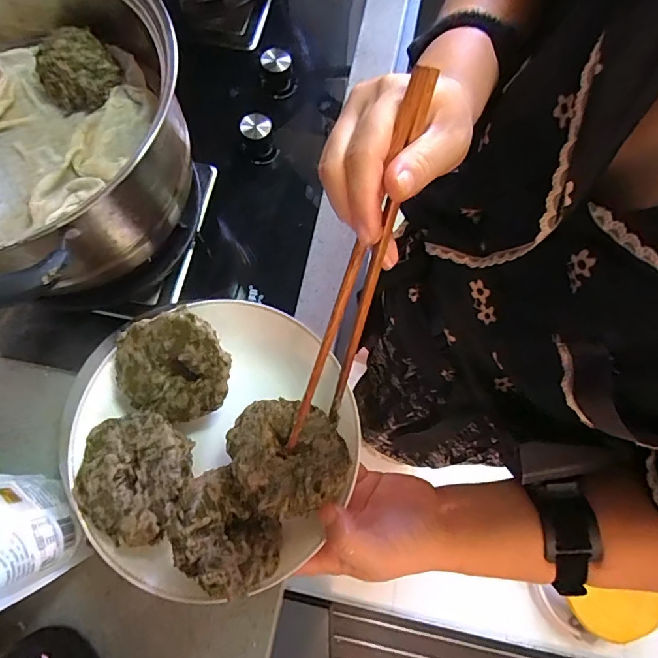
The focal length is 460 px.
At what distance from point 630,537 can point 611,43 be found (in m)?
0.29

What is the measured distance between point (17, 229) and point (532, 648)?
145.6cm

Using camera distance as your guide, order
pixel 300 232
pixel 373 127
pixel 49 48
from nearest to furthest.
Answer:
pixel 373 127, pixel 49 48, pixel 300 232

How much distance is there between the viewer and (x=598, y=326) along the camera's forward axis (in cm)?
24.3

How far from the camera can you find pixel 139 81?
17.38 inches

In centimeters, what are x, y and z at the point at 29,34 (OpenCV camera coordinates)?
(-30.4, -29.8, 46.4)

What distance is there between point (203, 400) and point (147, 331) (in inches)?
2.48

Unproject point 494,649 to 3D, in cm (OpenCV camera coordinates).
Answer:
(42.6, 82.7, 118.1)

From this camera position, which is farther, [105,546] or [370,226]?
[105,546]

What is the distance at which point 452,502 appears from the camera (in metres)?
0.34

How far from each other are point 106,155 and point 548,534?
477mm

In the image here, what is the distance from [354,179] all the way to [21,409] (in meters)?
0.48

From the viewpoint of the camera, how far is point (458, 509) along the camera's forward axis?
1.083ft

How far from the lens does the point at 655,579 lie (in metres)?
0.30

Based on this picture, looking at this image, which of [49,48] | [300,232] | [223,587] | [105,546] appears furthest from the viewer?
[300,232]

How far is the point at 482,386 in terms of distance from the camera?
1.167ft

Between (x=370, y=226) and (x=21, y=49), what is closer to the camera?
(x=370, y=226)

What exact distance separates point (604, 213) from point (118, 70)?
1.449 ft

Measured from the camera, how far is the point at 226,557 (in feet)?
0.90

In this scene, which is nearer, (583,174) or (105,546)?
(583,174)

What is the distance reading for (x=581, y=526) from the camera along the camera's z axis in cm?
31.2

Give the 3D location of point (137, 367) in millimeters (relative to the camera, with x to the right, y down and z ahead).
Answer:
(-138, 28, 329)

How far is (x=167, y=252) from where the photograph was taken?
0.49m
